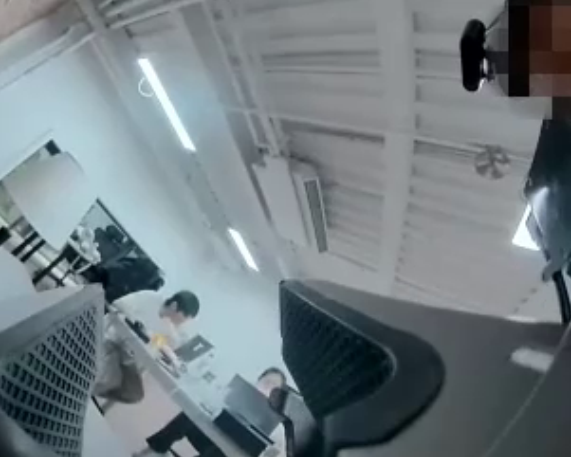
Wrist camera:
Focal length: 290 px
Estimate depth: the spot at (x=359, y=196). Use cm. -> 318.8 cm.
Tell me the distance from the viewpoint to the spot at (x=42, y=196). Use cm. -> 45.7 cm from the camera.
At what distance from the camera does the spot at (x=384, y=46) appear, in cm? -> Looks like 166.6 cm.
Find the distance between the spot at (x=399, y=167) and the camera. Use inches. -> The camera is 99.0 in from the spot at (x=399, y=167).
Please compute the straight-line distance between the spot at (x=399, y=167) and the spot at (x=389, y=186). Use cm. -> That's roughly 26.6 cm.
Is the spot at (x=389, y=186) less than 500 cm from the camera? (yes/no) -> yes
